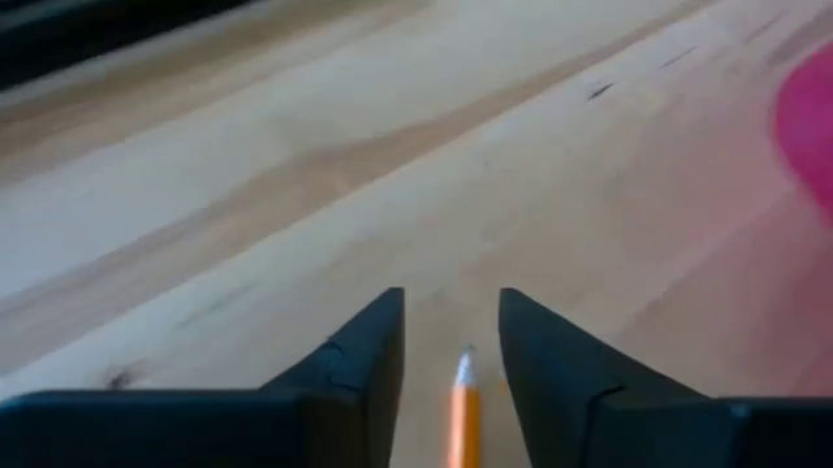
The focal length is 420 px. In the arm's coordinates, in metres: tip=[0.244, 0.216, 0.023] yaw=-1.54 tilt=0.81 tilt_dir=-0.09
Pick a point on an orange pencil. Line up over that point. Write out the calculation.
Orange pencil: at (464, 446)
Spot straight below the gripper: (440, 335)
Offset right in the image ≈ 0.007 m
Offset up in the image ≈ -0.032 m
Image right, in the arm's axes = (cos(yaw), sin(yaw)) = (cos(-1.54), sin(-1.54)) = (0.031, -1.000)
Image up, in the arm's axes = (-sin(yaw), cos(yaw)) = (1.000, 0.031)
Move = offset right × image right + offset up × image up = 0.007 × (0.031, -1.000) + (-0.032) × (1.000, 0.031) = (-0.032, -0.008) m
Goal = tip + move = (0.244, 0.216) + (-0.032, -0.008) = (0.212, 0.208) m
Distance to move = √((-0.032)² + (-0.008)²) = 0.033 m
Lined up already (within 0.02 m)? 0.033 ≥ 0.02, so no
